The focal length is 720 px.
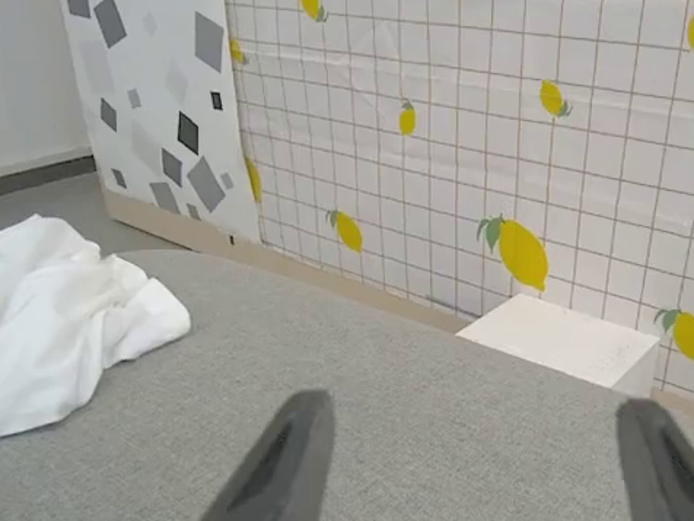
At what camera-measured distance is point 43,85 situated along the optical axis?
2103mm

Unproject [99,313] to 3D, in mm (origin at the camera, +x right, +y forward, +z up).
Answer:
(-141, 435, -31)

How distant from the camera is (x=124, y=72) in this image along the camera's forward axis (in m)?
1.570

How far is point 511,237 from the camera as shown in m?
1.032

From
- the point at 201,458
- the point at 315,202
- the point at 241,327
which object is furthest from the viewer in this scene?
the point at 315,202

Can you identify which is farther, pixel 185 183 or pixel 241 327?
pixel 185 183

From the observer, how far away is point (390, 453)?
0.349 meters

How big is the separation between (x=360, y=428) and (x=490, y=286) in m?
0.750

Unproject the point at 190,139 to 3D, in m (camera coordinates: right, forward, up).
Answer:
(-0.301, 1.499, 0.232)

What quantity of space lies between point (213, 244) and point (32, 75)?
0.855m

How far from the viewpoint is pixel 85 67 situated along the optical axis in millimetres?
1664

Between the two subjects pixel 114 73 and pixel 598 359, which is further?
pixel 114 73

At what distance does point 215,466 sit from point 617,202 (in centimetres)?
70.6

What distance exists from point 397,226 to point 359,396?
802 mm

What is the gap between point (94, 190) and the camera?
209.5cm

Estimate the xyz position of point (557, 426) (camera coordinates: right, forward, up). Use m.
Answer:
(0.113, 0.371, -0.089)

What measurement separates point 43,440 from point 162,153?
1.266 metres

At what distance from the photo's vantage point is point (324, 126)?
1232 mm

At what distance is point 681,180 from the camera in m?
0.828

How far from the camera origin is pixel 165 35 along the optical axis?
1433mm

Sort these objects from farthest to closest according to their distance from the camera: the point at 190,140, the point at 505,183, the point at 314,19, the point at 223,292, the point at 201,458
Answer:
the point at 190,140
the point at 314,19
the point at 505,183
the point at 223,292
the point at 201,458

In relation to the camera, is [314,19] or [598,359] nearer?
[598,359]

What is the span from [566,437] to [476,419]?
0.049 meters
